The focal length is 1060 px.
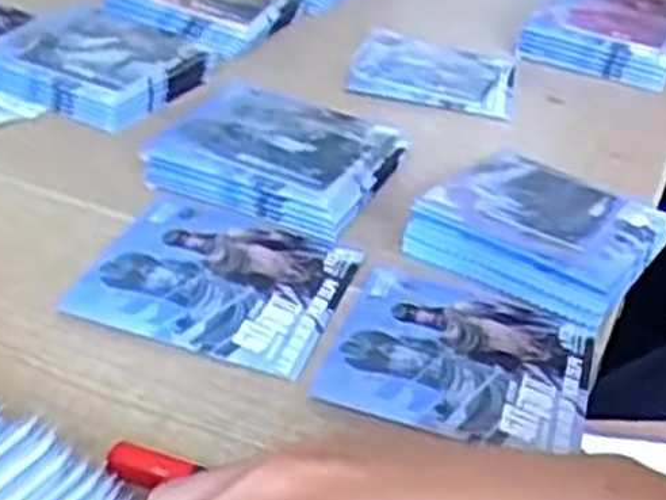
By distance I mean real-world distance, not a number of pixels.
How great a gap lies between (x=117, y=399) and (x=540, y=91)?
566mm

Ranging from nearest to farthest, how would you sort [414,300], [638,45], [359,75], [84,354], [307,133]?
[84,354], [414,300], [307,133], [359,75], [638,45]

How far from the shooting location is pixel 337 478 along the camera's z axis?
0.911ft

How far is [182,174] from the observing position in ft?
2.264

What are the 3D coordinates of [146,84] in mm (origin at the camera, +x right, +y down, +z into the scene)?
(-142, -126, 816)

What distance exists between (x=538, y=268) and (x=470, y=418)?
131 millimetres

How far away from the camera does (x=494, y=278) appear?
62.8 cm

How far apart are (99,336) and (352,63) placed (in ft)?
1.523

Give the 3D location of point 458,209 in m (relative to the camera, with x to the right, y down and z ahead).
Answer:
(0.078, -0.025, 0.654)

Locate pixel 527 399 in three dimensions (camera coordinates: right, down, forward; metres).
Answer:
(0.099, 0.076, 0.537)

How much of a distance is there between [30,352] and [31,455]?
15.7cm

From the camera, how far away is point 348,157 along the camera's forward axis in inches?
28.53

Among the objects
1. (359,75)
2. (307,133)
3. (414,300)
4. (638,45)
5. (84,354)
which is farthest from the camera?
(638,45)

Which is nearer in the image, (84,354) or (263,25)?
(84,354)

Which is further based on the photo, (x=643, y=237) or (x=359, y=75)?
(x=359, y=75)

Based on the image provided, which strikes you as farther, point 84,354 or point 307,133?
point 307,133

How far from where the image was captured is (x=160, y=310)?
57.6 centimetres

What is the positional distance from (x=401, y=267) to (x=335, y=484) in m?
0.373

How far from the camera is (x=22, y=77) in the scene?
0.809 metres

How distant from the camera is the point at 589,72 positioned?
3.214 ft

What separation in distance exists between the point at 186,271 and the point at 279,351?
0.279 feet

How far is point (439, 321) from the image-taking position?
59.0cm

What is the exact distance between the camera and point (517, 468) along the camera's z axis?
0.287m
